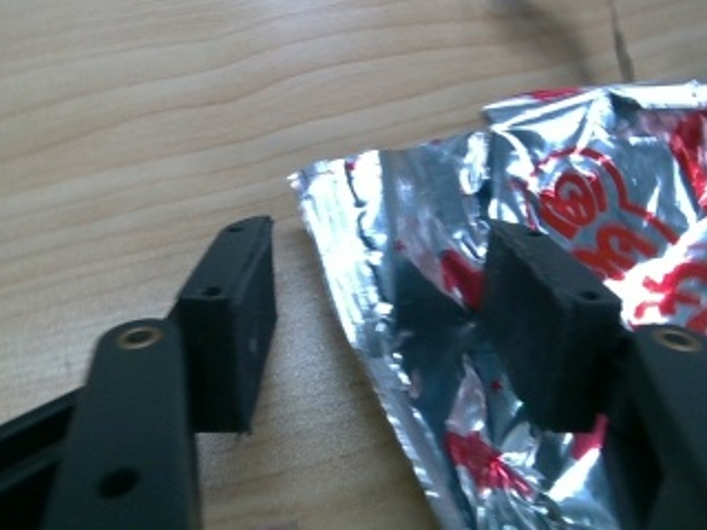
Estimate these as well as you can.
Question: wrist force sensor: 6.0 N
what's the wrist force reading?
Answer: The wrist force sensor reads 6.0 N.

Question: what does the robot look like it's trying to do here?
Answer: Picking up a foil packet

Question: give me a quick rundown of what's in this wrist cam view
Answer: A shiny silver foil packet with red printing lies on a light wood-grain surface, running off the right side of the frame. Two black gripper fingers reach in from the bottom corners, with the right one over the packet. The image is a little blurry.

Question: Work out which of point column 124, row 272 and point column 85, row 32 is closer to the camera. Format: JSON
Answer: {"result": "point column 124, row 272"}

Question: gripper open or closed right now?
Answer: Open

Question: Tell me how far into the scene the wrapper @ column 588, row 221 sits, measured from the camera. [centimeters] Format: JSON
Answer: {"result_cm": 10.6}

Question: Does the camera see point column 644, row 361 from a shorter distance than point column 297, row 51? Format: JSON
Answer: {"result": true}

Question: camera to point column 27, row 133 distance pls
[centimeters] Format: JSON
Answer: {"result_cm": 13.0}

